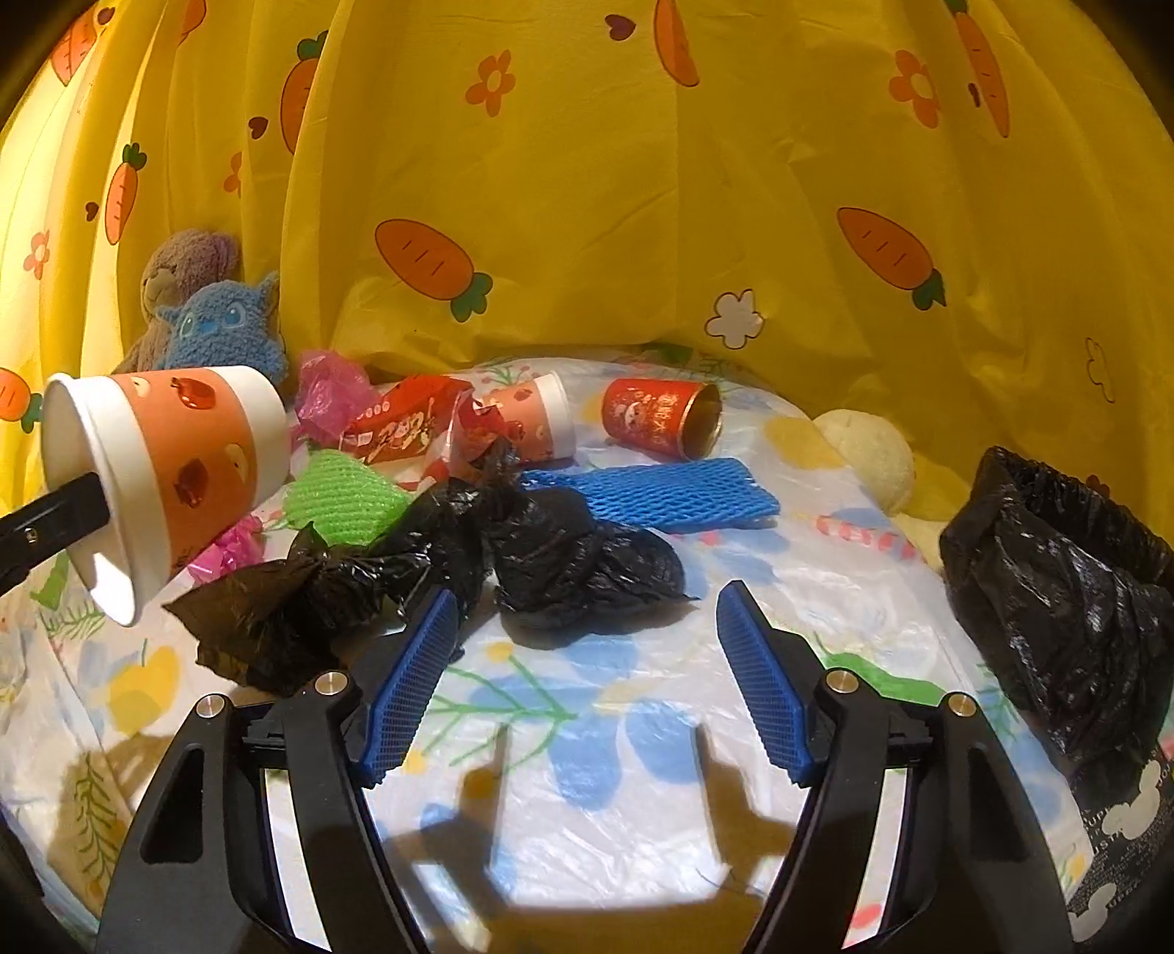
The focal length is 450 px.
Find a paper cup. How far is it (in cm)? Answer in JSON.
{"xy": [674, 419], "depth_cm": 32.5}
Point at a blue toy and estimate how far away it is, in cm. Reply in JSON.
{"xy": [221, 326], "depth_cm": 37.8}
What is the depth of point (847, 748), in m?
0.05
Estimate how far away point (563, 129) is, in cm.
33.6
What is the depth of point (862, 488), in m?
0.32
